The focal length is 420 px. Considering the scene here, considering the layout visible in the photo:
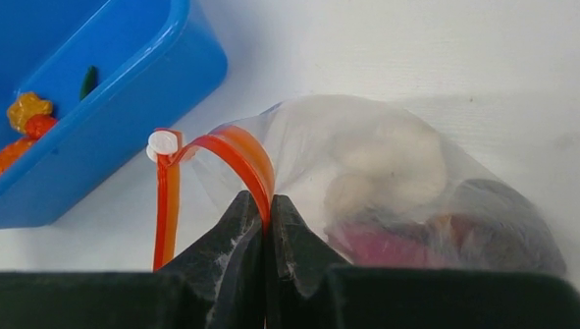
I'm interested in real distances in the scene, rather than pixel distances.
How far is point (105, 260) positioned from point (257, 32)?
308 mm

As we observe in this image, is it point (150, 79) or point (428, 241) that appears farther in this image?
point (150, 79)

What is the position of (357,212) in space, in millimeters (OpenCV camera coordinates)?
(56, 40, 360)

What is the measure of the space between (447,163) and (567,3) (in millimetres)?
155

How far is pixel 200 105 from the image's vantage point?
467 mm

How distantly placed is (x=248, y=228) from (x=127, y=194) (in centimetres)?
41.6

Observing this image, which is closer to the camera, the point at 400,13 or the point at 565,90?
the point at 565,90

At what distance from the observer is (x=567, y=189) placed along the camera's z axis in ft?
1.00

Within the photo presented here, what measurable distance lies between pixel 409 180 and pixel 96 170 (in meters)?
0.34

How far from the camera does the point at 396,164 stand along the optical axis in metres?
0.36

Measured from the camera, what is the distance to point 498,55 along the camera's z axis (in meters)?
0.34

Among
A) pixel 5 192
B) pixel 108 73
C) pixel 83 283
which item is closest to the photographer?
pixel 83 283

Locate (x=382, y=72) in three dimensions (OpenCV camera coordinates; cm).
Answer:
(8.3, -8.4, 38.4)

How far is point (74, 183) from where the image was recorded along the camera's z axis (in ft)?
1.53

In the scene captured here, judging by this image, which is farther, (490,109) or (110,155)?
(110,155)

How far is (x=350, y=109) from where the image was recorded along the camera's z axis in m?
0.39

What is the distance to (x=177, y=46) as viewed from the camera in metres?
0.37

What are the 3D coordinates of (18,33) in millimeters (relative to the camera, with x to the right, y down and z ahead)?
(-381, -183, 565)

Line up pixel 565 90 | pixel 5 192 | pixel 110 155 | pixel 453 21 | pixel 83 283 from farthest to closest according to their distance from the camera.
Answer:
pixel 110 155, pixel 5 192, pixel 453 21, pixel 565 90, pixel 83 283

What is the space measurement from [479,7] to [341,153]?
0.17 meters

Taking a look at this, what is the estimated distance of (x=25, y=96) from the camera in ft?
1.90

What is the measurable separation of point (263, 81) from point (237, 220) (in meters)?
0.34

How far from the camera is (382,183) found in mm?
361
